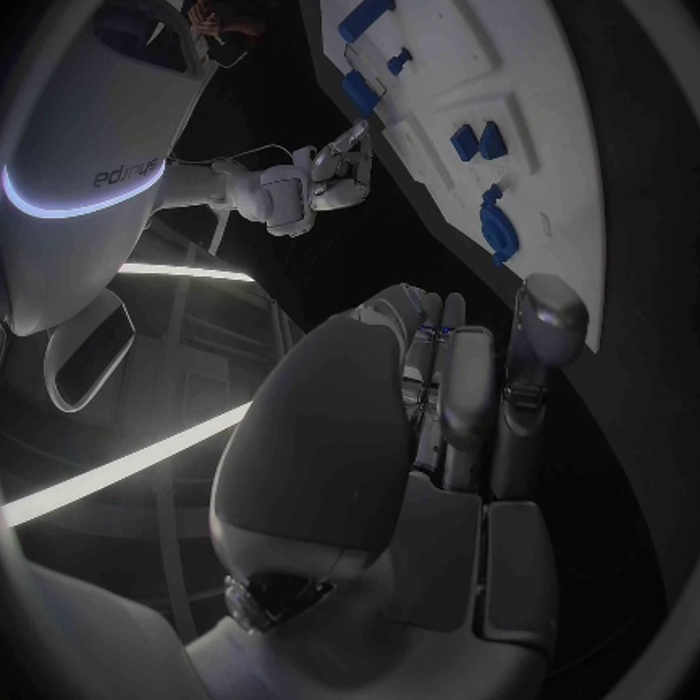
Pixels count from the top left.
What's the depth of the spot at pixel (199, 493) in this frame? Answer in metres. I'd estimate 1.726 m.
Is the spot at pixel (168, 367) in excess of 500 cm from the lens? No.
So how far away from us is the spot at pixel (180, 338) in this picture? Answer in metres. I'd say 2.504 m.
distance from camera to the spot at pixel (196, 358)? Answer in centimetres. Around 256.4 cm.
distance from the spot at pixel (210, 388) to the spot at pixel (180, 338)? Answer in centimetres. ~70.8 cm
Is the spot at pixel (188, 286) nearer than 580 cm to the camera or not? Yes.
